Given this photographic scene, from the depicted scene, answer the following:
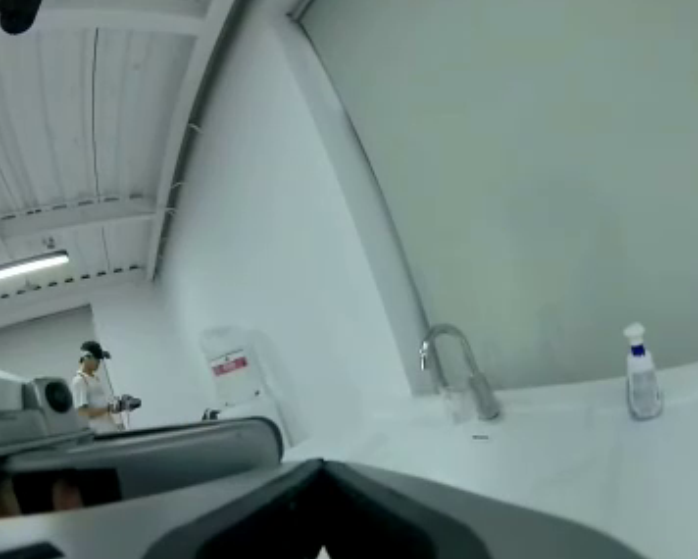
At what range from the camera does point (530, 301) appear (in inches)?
28.15

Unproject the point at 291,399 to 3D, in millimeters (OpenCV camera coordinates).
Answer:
(-303, 620, 1440)

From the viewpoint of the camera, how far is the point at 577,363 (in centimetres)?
63.1

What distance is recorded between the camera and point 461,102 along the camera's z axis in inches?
30.44

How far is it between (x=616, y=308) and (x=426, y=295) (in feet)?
1.790

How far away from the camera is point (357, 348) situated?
1009mm

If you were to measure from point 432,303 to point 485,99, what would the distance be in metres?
0.621

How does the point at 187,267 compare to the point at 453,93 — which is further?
the point at 187,267

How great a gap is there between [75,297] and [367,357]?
430.1 cm

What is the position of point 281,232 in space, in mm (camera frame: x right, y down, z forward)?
(-287, -204, 1252)

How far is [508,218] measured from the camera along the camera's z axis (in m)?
0.734

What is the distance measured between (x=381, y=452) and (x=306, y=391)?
723mm

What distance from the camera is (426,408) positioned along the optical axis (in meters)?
0.768

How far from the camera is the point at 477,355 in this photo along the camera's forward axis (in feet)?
2.770

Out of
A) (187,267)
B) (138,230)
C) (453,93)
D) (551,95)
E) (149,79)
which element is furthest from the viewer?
(138,230)

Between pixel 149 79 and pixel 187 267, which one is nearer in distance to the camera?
pixel 149 79

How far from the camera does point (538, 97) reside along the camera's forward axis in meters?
0.626

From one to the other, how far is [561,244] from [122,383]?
4.547m

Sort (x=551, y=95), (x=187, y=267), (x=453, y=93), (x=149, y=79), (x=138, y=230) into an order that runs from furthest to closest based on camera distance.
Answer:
(x=138, y=230) > (x=187, y=267) > (x=149, y=79) > (x=453, y=93) > (x=551, y=95)

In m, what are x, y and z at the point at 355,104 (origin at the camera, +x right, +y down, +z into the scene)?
(0.028, -0.658, 1.054)

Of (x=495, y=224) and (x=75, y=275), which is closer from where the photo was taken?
(x=495, y=224)

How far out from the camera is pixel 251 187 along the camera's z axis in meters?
1.384

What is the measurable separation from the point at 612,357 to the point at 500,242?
0.411m
